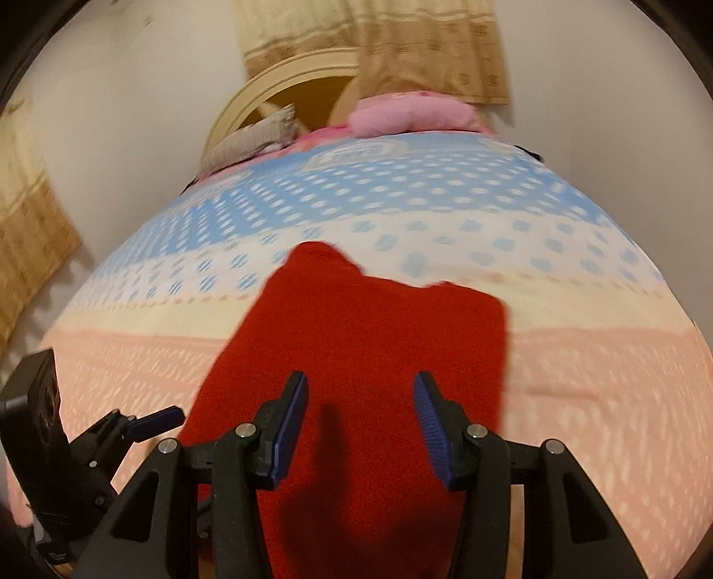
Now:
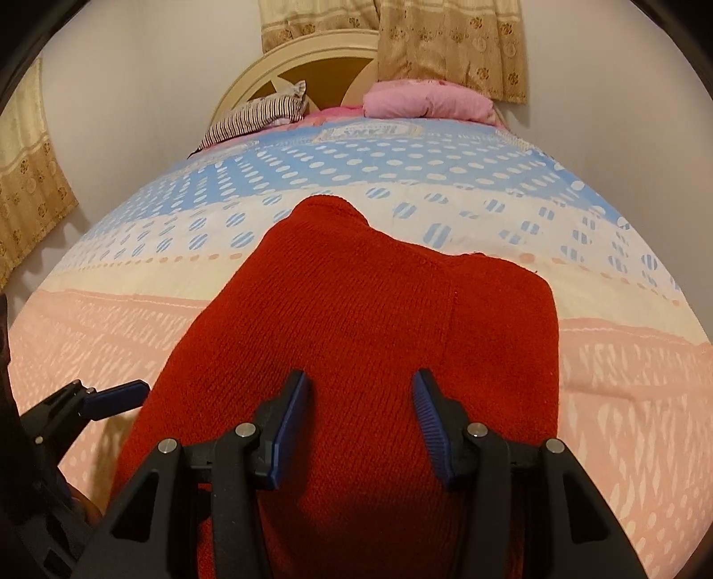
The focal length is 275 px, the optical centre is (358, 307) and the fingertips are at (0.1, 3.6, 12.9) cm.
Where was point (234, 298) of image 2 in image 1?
[246, 336]
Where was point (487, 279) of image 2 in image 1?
[447, 305]
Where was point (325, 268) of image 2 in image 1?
[316, 307]
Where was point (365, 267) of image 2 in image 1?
[348, 303]
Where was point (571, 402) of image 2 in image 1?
[532, 406]
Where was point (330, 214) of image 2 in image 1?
[317, 260]
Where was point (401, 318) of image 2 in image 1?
[378, 344]
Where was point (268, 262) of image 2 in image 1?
[270, 305]
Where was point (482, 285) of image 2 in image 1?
[443, 310]
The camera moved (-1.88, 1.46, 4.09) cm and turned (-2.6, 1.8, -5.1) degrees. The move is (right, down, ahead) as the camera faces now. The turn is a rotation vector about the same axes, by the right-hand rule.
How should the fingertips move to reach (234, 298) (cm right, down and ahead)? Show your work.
Same point in image 1: (246, 336)
Lens distortion: too large to triangulate
Depth ~ 15.2 cm
Right of the camera ~ -7.4 cm
Down from the camera ~ -0.5 cm
From the fingertips = (right, down, depth) - fingertips = (-7.4, -0.5, 15.2) - (0.1, 3.6, 12.9) = (-7.5, -4.1, 2.3) cm
Would closing now pinch that exact spot? no
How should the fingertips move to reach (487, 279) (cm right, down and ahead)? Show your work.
Same point in image 1: (447, 305)
Lens distortion: too large to triangulate
Depth ~ 15.3 cm
Right of the camera ~ 7.8 cm
Down from the camera ~ -1.7 cm
From the fingertips = (right, down, depth) - fingertips = (7.8, -1.7, 15.3) - (0.1, 3.6, 12.9) = (7.7, -5.3, 2.4) cm
Would closing now pinch that exact spot? no
